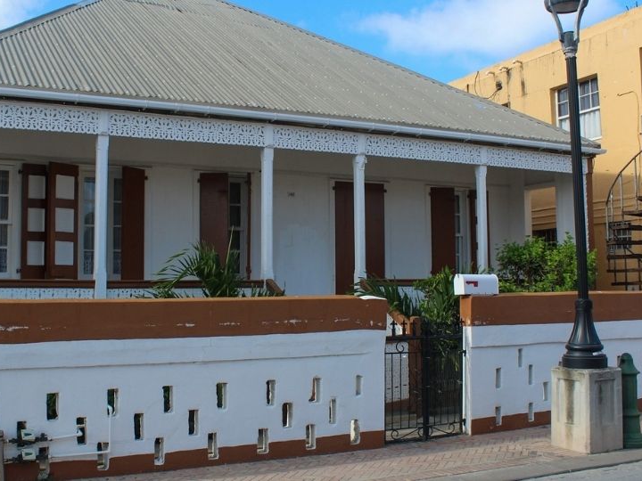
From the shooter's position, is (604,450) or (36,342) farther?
(604,450)

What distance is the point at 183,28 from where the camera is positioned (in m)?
16.4

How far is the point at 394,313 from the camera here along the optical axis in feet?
36.0

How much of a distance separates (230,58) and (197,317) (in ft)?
28.6

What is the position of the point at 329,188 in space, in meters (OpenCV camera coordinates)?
(0.17, -1.06, 15.58)

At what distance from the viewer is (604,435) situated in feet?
28.2

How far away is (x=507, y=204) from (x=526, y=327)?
8493 mm

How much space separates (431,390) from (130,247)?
20.8 ft

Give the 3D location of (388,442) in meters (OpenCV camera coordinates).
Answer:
(0.77, 2.31, 8.78)

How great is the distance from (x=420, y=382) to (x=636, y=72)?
11185 millimetres

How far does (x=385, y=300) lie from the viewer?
878cm

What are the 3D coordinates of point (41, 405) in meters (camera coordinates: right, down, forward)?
(-2.54, 1.51, 6.85)

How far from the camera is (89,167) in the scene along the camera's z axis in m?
13.4

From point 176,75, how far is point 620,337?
8228 mm

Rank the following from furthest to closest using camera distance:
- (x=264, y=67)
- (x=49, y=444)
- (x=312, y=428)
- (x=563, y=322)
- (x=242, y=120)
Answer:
(x=264, y=67) > (x=242, y=120) > (x=563, y=322) > (x=312, y=428) > (x=49, y=444)

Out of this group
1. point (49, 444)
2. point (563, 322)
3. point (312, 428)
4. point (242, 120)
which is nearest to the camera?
point (49, 444)

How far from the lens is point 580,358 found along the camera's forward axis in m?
8.64

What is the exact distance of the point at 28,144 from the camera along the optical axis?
12801 mm

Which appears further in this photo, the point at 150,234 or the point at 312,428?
the point at 150,234

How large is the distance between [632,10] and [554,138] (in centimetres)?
460

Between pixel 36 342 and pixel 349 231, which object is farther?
pixel 349 231

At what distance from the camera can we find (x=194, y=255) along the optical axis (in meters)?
13.8

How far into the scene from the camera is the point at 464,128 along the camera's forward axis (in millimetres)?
14365
